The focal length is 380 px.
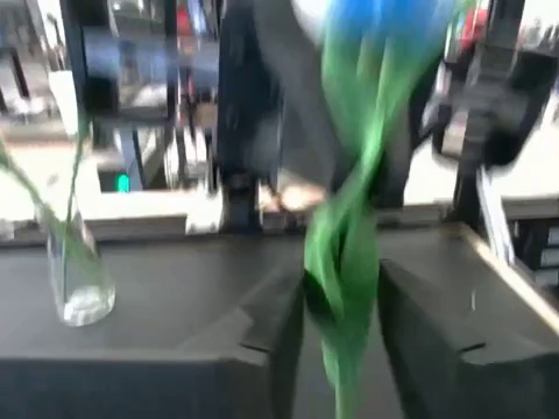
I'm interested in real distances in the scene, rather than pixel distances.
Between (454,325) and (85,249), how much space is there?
0.431 metres

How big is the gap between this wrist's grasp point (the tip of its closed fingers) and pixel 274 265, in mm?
405

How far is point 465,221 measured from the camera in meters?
0.578

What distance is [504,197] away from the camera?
0.661m

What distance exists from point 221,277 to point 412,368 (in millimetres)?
429

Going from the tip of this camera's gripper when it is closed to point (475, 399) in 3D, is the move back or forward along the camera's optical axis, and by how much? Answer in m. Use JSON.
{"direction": "back", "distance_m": 0.057}

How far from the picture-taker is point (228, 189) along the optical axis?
56.4 cm

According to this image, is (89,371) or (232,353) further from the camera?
(232,353)

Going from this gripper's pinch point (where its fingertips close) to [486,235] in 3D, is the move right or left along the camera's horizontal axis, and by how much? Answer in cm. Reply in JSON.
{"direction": "right", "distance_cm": 29.5}

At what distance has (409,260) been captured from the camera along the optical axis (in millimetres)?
509

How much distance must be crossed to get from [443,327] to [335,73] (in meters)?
0.062

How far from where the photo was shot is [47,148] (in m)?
3.958

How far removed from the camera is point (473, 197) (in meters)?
0.561

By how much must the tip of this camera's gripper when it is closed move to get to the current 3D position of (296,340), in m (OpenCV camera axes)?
(-0.015, 0.010, -0.022)

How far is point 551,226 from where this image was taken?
597 mm

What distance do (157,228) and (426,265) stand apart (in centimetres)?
39.7

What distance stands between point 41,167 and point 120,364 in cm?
398.6

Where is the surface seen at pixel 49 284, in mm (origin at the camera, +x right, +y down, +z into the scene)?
(-284, 93, 489)

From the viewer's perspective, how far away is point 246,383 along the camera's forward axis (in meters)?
0.048

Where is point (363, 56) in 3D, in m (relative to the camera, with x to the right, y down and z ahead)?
(0.020, -0.036, 0.088)

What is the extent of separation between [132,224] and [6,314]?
0.669ft

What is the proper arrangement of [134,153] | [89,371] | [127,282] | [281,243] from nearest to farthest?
[89,371]
[127,282]
[281,243]
[134,153]

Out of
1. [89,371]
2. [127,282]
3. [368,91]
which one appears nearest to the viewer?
[89,371]

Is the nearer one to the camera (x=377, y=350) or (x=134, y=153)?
(x=377, y=350)

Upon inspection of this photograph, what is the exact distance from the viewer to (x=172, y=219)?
2.020 feet

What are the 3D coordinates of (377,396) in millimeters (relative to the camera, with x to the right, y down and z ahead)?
(86, 163, 320)

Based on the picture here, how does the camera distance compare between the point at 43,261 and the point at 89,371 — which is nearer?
the point at 89,371
